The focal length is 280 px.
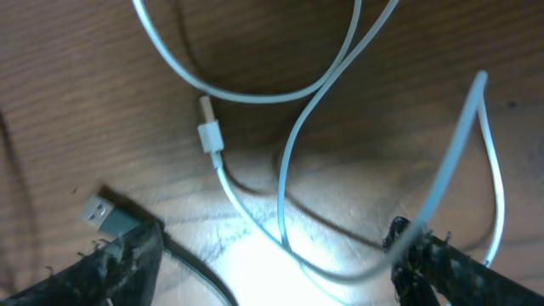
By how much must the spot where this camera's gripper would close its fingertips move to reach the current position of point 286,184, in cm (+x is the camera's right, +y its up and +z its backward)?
(0.9, 1.8, -4.5)

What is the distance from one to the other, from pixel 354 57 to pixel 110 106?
0.123 m

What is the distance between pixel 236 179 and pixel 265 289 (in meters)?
0.062

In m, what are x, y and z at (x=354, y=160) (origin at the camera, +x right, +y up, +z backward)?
(0.042, -0.004, -0.138)

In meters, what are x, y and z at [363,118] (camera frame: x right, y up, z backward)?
(0.046, 0.016, -0.135)

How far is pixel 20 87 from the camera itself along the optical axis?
0.139 meters

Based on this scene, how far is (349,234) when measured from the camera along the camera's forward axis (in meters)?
0.142

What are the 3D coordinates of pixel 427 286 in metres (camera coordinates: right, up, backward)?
(0.042, -0.036, -0.073)

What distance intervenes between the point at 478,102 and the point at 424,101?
1.02 inches

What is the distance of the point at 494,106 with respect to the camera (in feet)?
0.433

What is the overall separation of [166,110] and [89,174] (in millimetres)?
54

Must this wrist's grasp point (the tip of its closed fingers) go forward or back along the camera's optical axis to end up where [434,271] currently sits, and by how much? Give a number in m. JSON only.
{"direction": "back", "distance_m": 0.029}

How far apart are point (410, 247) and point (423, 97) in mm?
85

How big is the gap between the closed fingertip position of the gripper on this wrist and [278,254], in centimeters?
5.4

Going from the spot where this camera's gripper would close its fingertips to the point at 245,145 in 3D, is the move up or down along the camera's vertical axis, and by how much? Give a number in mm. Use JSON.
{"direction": "up", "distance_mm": 38}

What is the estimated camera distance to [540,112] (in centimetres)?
13.2

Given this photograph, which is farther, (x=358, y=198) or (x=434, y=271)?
(x=358, y=198)

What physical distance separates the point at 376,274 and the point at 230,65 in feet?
0.430

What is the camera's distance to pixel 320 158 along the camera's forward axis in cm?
13.8

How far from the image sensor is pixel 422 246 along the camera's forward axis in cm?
7.2

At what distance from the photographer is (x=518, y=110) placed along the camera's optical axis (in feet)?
0.433

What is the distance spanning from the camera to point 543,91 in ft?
0.428

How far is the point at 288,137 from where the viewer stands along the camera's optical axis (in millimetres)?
137

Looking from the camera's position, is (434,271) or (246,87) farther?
(246,87)
